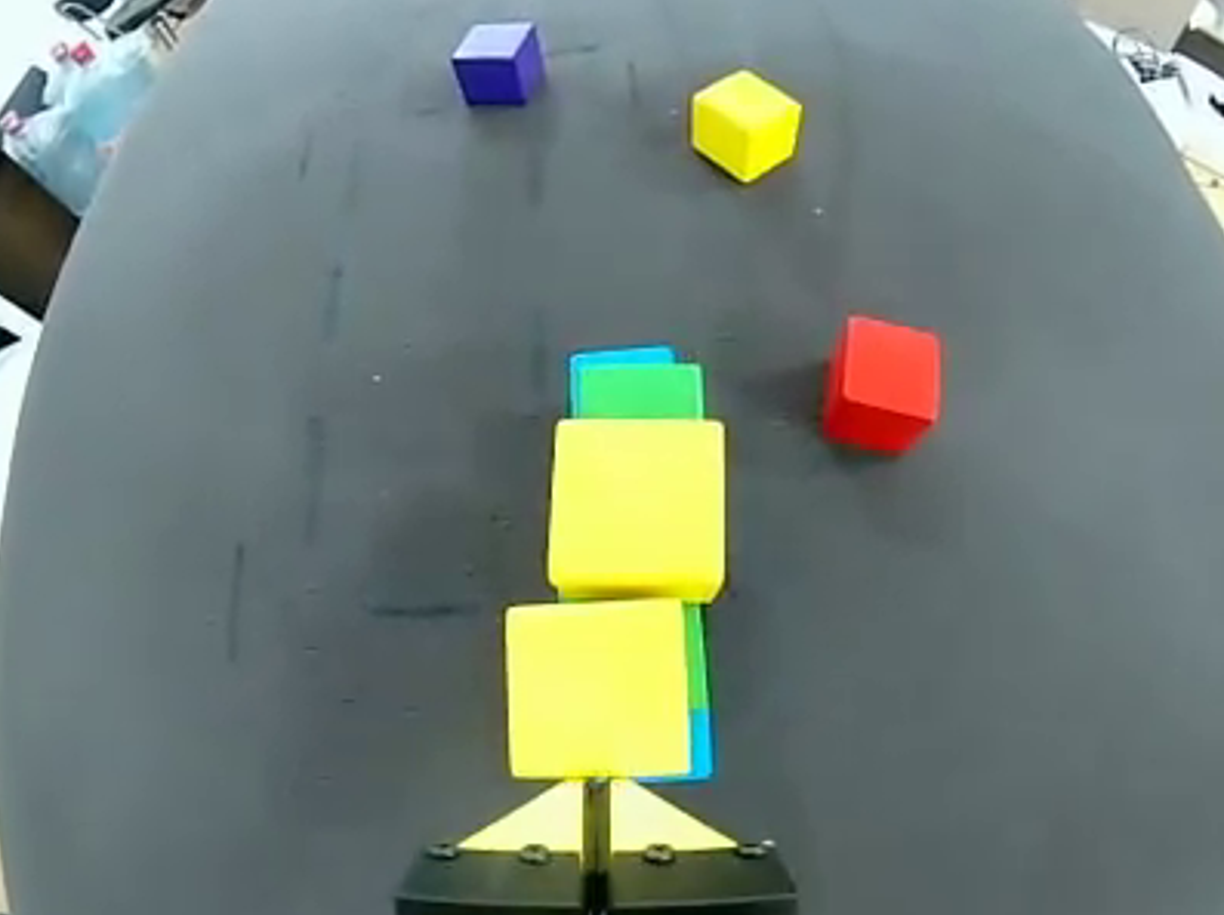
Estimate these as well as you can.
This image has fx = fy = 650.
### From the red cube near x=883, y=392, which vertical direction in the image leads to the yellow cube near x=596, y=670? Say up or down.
down

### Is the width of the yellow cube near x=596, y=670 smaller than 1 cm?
no

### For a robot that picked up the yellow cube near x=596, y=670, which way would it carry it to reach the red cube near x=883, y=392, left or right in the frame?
right

